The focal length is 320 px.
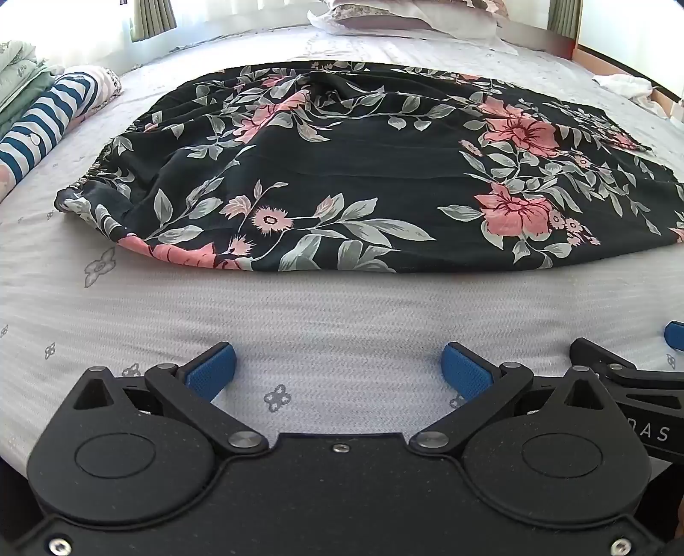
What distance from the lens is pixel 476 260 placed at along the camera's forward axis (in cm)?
17.9

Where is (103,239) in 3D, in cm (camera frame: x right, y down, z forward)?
(-19.8, -2.5, 21.2)

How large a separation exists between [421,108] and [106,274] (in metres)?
0.346

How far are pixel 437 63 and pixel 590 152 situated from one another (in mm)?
453

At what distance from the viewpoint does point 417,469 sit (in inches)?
2.00

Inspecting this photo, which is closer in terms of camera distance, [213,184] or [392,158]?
[213,184]

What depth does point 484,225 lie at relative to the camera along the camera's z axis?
20.6 cm

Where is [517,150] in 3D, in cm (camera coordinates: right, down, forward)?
(19.2, -13.0, 29.0)

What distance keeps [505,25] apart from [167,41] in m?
1.829

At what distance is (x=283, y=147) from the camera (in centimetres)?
25.9

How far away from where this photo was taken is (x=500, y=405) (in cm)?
6.9

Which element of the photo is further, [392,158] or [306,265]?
[392,158]

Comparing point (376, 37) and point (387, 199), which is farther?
point (376, 37)

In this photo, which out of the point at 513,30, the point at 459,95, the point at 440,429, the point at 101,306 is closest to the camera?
the point at 440,429

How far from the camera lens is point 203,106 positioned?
357mm

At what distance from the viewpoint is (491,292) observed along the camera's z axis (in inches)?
6.73

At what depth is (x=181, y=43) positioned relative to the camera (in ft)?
4.106

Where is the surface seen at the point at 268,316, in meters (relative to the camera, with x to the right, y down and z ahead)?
(-0.038, 0.024, 0.164)

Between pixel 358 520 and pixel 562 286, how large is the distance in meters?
0.195

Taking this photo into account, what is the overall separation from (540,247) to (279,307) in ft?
0.579

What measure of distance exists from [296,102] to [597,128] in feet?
1.739

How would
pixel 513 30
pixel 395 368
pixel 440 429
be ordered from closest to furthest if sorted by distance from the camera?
pixel 440 429
pixel 395 368
pixel 513 30

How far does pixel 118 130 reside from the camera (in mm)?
411
